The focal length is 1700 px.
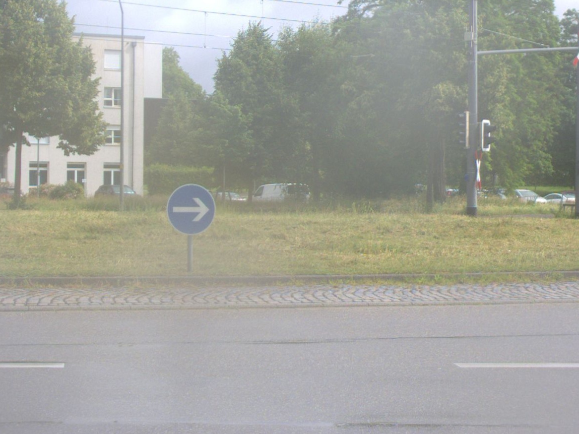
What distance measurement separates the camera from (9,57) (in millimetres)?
78193

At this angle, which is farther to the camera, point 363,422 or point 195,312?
point 195,312

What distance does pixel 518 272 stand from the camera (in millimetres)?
20648

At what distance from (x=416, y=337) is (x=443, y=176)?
64.5 m

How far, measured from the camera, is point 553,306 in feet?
60.7

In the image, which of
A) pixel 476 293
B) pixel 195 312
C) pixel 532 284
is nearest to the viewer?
pixel 195 312

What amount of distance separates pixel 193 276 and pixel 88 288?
150 cm

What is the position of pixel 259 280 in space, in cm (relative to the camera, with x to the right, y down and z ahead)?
(-34, 72, 1950)

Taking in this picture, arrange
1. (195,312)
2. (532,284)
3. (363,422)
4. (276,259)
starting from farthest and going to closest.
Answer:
1. (276,259)
2. (532,284)
3. (195,312)
4. (363,422)

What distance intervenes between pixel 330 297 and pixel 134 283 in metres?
2.45

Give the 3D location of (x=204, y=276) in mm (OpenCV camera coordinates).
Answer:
(-982, 683, 19607)

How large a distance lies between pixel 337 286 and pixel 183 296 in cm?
259

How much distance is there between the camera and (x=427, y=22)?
77.8 meters

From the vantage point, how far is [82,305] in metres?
17.1

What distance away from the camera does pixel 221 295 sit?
1789 cm

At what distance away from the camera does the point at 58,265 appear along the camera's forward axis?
1972 centimetres

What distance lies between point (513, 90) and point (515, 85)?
0.27 m

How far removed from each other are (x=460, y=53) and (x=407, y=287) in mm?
58418

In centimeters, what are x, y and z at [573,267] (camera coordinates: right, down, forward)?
(356, 63, 2141)

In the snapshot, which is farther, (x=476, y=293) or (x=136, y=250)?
(x=136, y=250)

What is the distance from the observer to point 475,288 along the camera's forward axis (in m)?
19.4

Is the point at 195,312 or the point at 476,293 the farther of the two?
the point at 476,293

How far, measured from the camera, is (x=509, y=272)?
20.6 m
